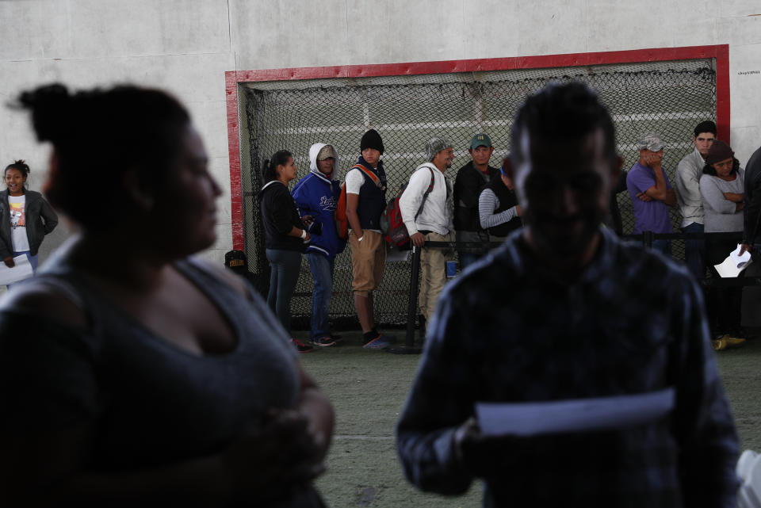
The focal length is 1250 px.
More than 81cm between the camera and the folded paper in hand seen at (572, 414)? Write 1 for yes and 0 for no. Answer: 1
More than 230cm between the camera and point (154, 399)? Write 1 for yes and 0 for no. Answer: 0
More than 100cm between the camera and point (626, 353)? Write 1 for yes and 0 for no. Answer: 1
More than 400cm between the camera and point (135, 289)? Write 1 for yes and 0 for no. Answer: 0
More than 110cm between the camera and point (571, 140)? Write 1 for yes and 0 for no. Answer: 1
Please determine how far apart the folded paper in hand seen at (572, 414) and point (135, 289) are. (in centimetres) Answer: Around 65.5cm, point to point.
